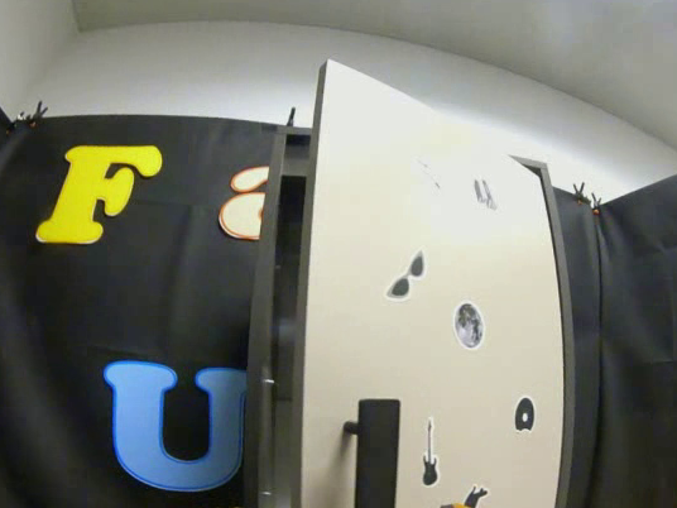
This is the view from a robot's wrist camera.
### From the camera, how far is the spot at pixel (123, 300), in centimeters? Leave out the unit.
82.7

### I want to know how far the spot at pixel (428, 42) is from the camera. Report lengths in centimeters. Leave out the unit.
165.6

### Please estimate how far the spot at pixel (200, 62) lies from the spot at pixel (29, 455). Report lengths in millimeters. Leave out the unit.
1483

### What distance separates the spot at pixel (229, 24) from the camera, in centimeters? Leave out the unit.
149.0

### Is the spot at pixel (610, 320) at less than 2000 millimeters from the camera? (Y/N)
Y

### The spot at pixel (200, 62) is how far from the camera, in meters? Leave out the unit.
1.289

